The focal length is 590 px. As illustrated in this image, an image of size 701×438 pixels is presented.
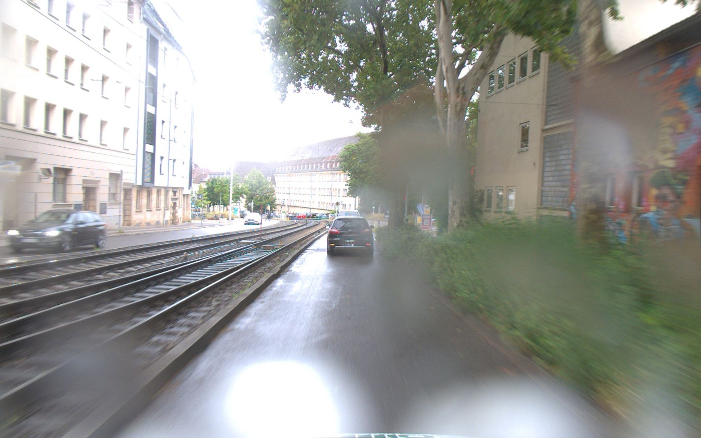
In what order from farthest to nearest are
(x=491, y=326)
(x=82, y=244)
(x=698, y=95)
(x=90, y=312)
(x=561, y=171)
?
(x=561, y=171), (x=82, y=244), (x=698, y=95), (x=90, y=312), (x=491, y=326)

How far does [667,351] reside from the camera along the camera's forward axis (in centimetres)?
420

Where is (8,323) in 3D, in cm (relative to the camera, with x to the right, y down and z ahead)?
(-476, 141, 807)

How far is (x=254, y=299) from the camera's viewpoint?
10597 millimetres

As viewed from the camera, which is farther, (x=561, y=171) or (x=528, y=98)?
(x=528, y=98)

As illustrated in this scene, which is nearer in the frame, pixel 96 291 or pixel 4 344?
pixel 4 344

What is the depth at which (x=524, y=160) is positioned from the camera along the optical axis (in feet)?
88.3

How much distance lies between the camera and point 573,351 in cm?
526

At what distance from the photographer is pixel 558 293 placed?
6.14 meters

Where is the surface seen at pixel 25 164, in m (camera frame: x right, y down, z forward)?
(-17.40, -2.55, 30.98)

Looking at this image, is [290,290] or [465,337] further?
[290,290]

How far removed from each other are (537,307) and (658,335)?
169 cm

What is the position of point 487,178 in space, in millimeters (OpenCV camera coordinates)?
(7089, -1921, 31844)

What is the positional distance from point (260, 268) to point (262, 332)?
9268 millimetres

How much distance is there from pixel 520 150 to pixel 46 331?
77.3ft

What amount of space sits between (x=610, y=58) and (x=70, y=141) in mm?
34183

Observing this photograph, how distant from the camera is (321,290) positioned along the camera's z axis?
40.1 ft

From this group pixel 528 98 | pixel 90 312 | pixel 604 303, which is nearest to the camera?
pixel 604 303

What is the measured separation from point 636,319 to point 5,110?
31.3m

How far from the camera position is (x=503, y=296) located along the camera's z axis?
24.0ft

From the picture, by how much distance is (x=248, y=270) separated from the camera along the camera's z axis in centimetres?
1614

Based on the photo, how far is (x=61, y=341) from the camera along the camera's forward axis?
22.8ft

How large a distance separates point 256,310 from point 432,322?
286 centimetres
